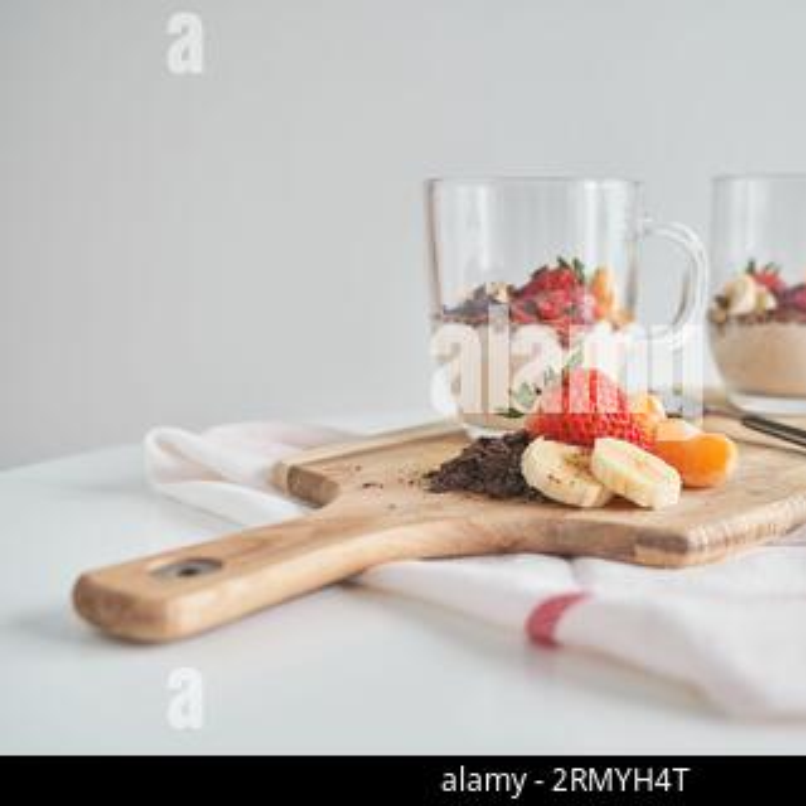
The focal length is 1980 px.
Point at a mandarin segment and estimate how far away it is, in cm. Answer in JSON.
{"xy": [698, 457], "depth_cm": 72.8}
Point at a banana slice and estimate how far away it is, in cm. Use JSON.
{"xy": [562, 474], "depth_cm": 70.1}
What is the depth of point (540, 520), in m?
0.684
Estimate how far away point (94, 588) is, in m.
0.589
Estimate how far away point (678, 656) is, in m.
0.567
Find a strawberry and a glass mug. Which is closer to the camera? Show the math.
Strawberry: pixel (585, 411), depth ≈ 72.6 cm
Glass mug: pixel (542, 288), depth ≈ 82.1 cm
Compare the depths: 72.6 < 82.1
Closer: strawberry
